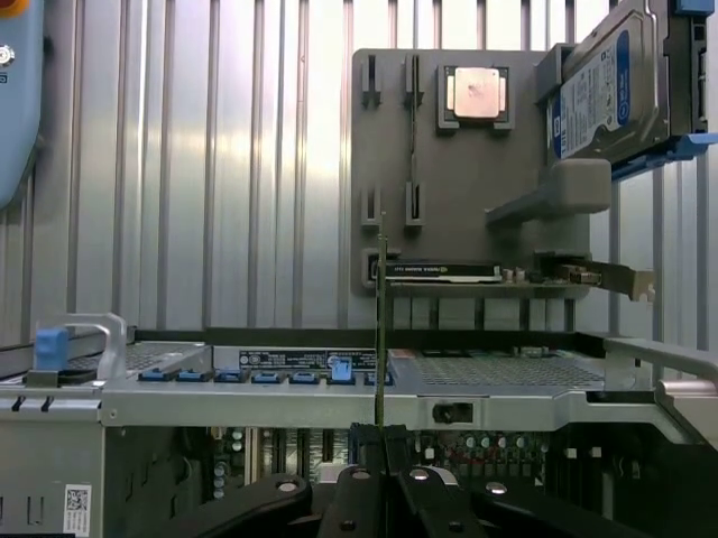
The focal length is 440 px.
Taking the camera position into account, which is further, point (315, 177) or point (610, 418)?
point (315, 177)

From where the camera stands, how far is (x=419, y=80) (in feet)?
1.195

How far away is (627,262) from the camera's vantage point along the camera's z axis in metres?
0.391

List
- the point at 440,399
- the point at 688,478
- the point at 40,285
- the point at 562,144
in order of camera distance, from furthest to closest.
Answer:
the point at 40,285, the point at 562,144, the point at 688,478, the point at 440,399

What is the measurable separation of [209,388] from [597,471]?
1.067 ft

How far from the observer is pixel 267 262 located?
386mm

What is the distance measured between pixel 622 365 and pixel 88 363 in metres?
0.362

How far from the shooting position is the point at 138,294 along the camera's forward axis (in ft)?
1.259

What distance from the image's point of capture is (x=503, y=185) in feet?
1.255

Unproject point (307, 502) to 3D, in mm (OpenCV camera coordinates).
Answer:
(-11, 52, 99)

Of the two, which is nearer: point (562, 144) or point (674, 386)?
point (674, 386)

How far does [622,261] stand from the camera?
1.282ft

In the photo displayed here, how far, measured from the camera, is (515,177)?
383 millimetres

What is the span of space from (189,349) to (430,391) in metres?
0.211

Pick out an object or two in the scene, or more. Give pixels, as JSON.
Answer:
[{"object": "ram", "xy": [383, 325]}]

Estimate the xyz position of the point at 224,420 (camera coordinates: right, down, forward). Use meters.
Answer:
(-0.065, 0.072, 0.215)

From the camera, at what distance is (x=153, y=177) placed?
1.271 ft

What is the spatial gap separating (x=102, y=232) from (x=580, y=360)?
40.7cm
